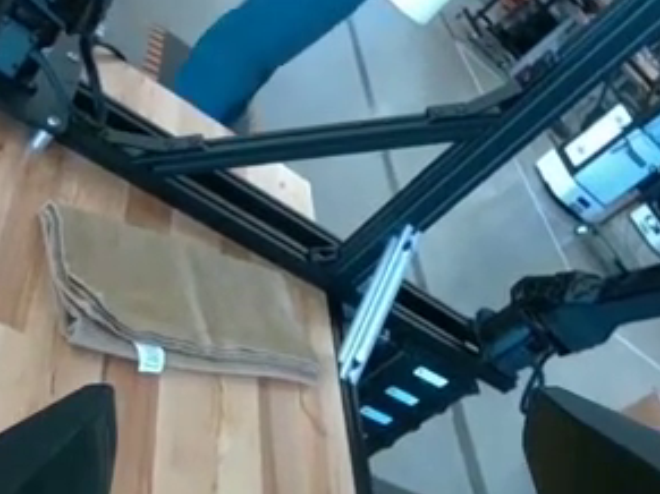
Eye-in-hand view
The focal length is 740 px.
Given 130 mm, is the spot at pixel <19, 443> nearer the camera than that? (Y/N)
Y
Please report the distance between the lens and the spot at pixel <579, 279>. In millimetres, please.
about 798 mm
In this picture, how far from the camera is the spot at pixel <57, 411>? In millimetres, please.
about 90 mm
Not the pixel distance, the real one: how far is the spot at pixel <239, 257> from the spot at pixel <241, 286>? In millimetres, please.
about 44 mm
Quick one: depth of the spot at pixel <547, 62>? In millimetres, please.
about 617 mm
